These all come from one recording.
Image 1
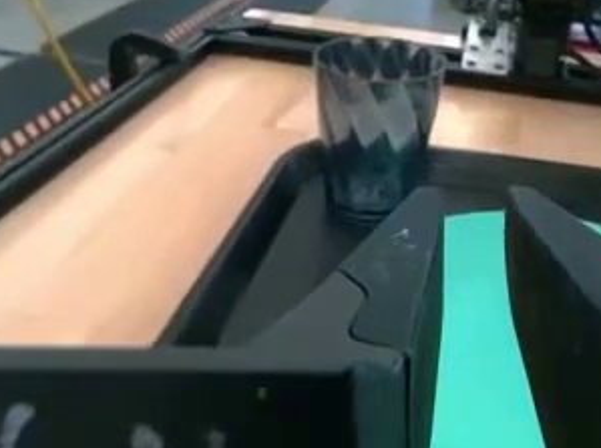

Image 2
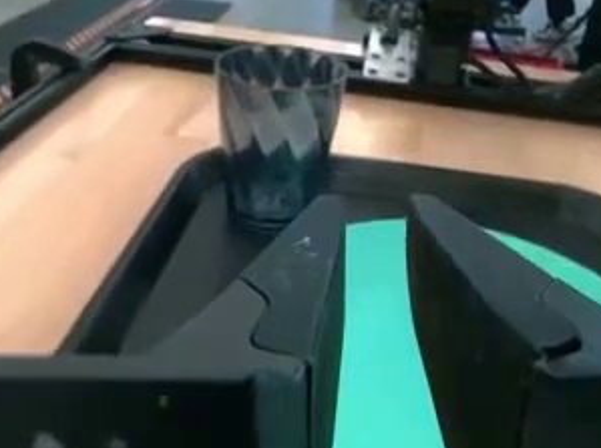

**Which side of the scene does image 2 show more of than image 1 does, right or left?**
right

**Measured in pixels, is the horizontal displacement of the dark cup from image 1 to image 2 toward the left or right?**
left

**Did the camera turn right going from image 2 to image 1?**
no

